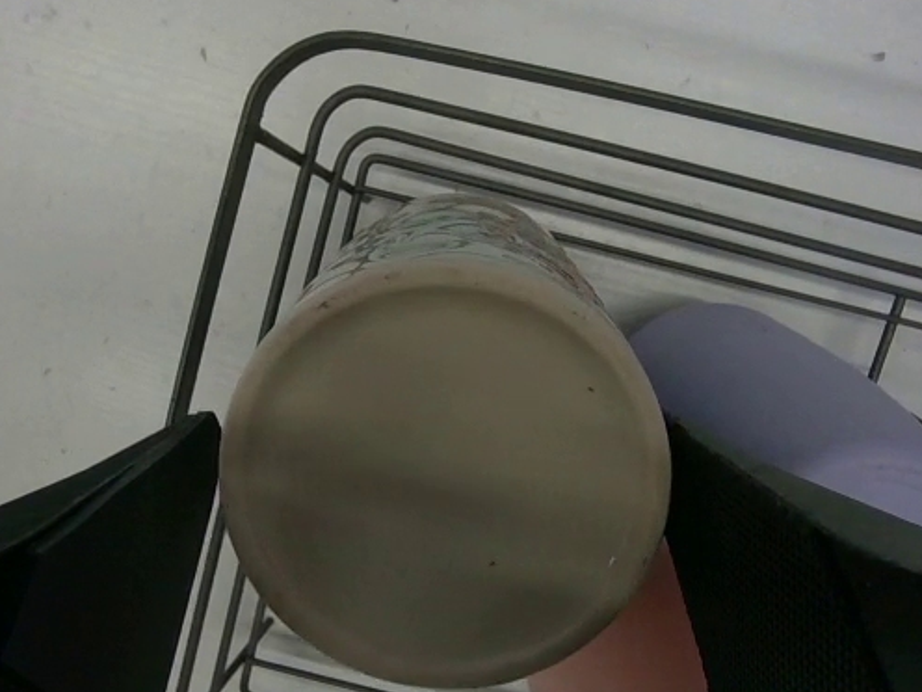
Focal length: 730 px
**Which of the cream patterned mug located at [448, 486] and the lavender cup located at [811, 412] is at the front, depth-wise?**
the cream patterned mug

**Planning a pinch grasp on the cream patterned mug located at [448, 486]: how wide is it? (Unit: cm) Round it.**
about 8 centimeters

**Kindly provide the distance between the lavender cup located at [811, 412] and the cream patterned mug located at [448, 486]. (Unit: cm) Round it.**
about 9 centimeters

